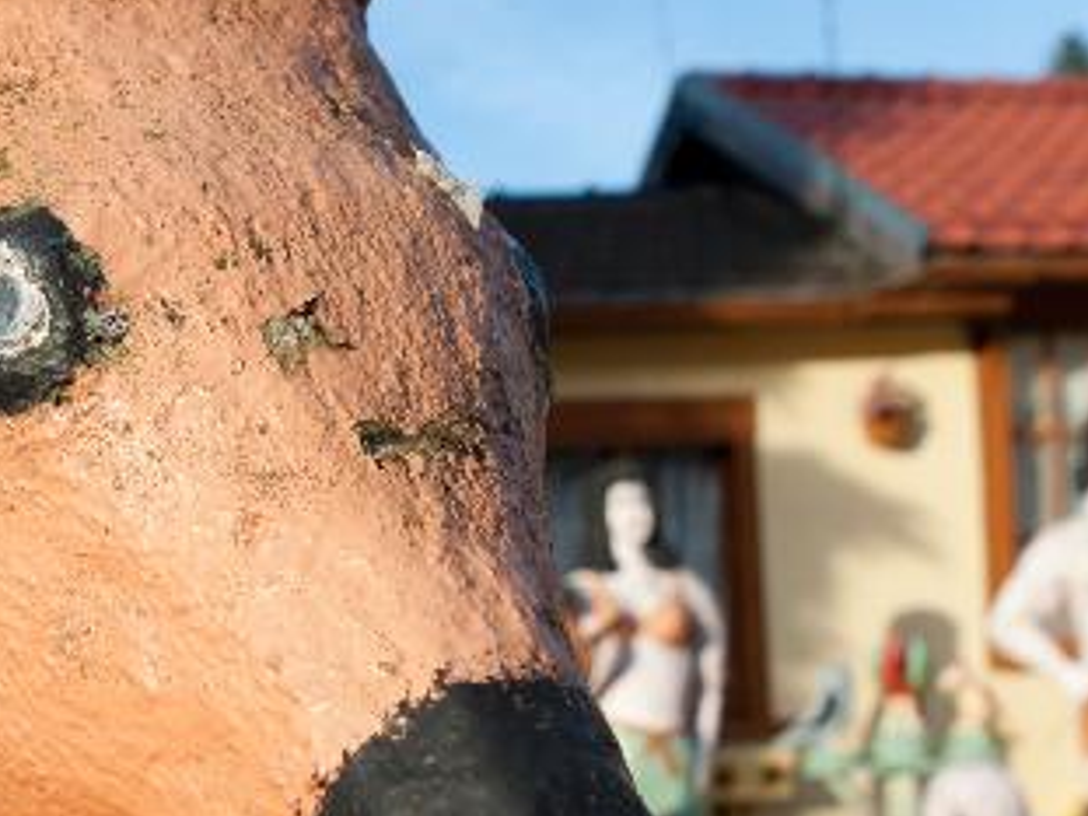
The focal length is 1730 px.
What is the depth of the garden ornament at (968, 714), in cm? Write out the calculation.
Edges: (962, 662), (961, 766)
Real size ≈ 33.2 cm
Size in pixels = √((962 − 961)² + (766 − 662)²) = 104 px
Depth = focal length × real size / size in pixels = 1730 × 33.2 / 104 = 552.3 cm
